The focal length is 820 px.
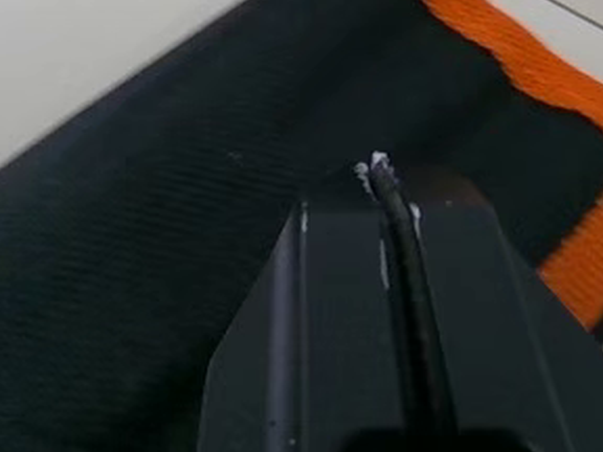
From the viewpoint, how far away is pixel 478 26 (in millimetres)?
141

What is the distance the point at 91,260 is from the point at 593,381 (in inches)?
2.57

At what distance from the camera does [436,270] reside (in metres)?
0.07

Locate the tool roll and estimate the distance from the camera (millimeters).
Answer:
[103,325], 101 millimeters

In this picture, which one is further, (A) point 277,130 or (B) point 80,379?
(A) point 277,130

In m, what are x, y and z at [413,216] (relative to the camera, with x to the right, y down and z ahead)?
(0.010, -0.001, 0.075)

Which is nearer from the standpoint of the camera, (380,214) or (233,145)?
(380,214)

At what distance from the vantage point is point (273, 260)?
75mm

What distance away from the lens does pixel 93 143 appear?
0.393 ft

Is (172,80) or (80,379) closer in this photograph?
(80,379)

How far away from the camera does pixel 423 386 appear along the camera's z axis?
0.210ft

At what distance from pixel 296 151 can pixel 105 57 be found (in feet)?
0.12

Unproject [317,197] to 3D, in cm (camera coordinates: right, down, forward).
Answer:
(0.1, -0.3, 8.2)

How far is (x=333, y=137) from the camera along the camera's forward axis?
122 mm

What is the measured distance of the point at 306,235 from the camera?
74mm

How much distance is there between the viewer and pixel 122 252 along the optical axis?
10.7cm

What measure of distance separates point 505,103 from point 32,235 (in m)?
0.07

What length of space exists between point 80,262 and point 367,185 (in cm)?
4.1
